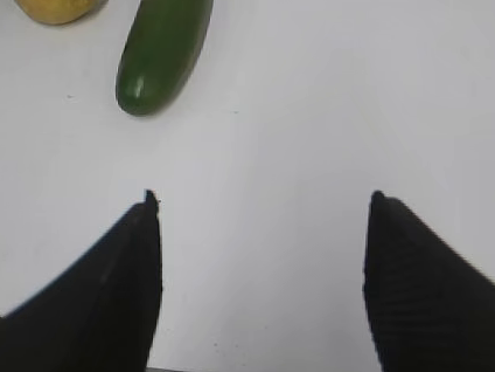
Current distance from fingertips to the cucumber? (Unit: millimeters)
Around 299 mm, I'd say.

